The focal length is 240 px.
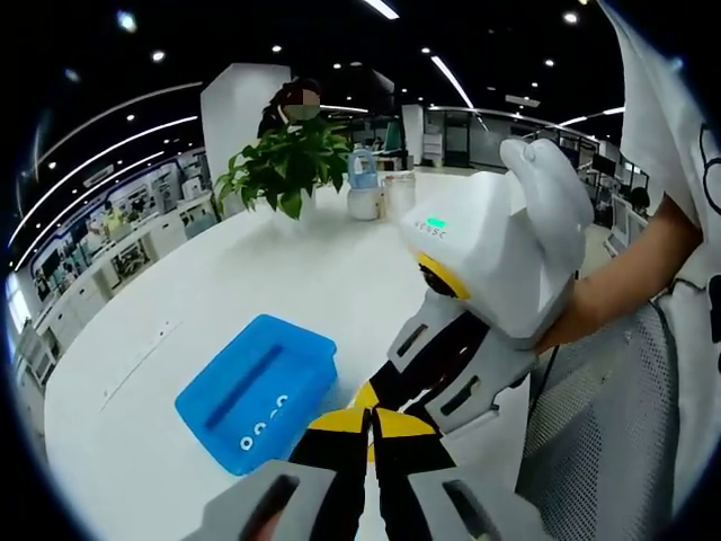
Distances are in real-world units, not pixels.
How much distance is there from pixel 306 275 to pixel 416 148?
20.229ft

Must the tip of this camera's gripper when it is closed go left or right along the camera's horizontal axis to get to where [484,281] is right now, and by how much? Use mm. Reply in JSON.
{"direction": "right", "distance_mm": 33}

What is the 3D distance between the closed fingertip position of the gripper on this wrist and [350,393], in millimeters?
143

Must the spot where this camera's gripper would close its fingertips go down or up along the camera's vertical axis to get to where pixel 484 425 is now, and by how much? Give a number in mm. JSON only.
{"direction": "down", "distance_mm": 79}

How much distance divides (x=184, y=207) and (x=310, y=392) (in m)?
2.816

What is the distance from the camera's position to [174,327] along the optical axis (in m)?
0.344

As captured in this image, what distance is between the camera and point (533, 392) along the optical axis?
0.702 feet

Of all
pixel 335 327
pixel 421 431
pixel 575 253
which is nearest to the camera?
pixel 575 253

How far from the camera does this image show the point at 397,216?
0.631 m

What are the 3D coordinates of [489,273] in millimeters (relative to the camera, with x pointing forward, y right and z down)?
(71, 38, -6)

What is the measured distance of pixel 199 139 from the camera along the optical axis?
9.502ft

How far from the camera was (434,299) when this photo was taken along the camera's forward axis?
14.8 centimetres

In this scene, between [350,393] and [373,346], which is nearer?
[350,393]

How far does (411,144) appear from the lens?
525.9 centimetres

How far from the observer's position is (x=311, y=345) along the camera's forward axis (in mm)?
254

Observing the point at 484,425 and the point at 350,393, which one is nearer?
the point at 484,425

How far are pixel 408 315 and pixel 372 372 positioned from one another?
110 mm

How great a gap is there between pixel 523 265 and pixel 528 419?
0.738 ft

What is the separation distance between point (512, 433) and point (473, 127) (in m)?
6.460

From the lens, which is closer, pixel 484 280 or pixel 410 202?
pixel 484 280

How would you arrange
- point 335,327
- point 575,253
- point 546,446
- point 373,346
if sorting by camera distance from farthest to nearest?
point 335,327 → point 373,346 → point 546,446 → point 575,253

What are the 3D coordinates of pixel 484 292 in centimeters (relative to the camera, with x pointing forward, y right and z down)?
(7.5, 3.8, 0.1)

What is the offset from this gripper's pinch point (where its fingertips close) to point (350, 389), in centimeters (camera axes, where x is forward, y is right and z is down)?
(13.3, -2.8, 5.2)

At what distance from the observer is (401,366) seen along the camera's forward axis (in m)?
0.144

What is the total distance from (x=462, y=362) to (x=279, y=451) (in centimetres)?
19.1

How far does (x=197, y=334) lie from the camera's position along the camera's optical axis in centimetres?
33.0

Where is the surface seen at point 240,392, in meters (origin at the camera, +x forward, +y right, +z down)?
(0.238, -0.162, 0.125)
